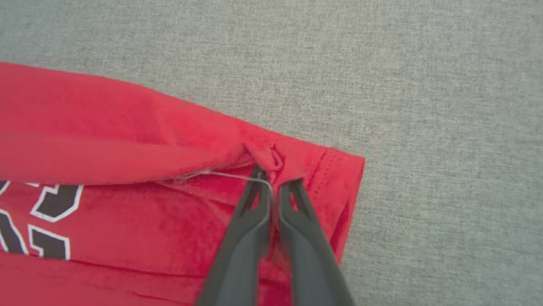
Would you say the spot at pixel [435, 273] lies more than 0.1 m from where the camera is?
yes
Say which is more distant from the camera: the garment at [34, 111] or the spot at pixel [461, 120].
garment at [34, 111]
